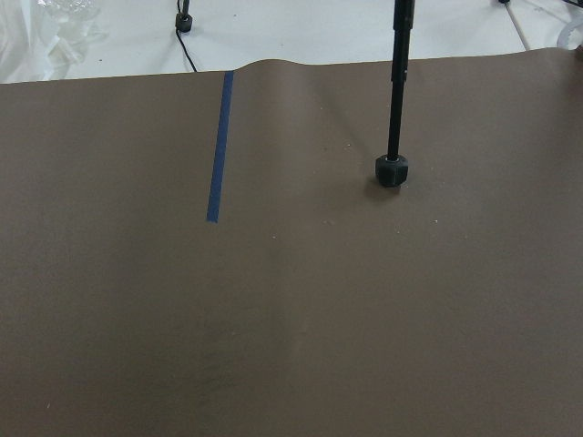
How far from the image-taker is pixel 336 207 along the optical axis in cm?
35.7

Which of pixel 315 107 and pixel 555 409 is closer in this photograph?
pixel 555 409

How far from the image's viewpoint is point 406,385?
280 millimetres

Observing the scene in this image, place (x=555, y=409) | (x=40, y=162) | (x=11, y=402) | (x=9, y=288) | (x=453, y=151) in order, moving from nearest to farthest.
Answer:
(x=555, y=409) → (x=11, y=402) → (x=9, y=288) → (x=453, y=151) → (x=40, y=162)

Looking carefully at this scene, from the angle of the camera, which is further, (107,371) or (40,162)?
(40,162)

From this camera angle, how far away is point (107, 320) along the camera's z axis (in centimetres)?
31.7

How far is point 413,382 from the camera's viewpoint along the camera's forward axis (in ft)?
0.92

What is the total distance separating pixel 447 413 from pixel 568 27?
2.071ft

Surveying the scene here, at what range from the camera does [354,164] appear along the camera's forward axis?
1.245ft

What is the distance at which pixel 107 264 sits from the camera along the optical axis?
13.49 inches

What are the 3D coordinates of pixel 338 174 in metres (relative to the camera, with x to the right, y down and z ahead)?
(0.041, -0.041, 0.374)

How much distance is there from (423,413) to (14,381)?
28.1 cm

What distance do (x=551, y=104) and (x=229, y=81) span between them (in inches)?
12.57

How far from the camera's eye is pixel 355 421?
0.27 m

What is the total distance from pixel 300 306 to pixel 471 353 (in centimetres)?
12.2

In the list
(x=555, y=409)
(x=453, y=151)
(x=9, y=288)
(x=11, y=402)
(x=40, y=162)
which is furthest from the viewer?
(x=40, y=162)

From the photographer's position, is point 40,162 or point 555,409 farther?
point 40,162

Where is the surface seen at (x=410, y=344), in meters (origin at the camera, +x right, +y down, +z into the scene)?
(0.082, 0.086, 0.293)

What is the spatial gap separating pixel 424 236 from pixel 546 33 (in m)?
0.49

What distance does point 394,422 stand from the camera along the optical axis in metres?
0.27

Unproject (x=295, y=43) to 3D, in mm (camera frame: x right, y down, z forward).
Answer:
(6, -272, 647)

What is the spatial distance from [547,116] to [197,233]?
338 mm

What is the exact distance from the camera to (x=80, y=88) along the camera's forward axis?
18.09 inches
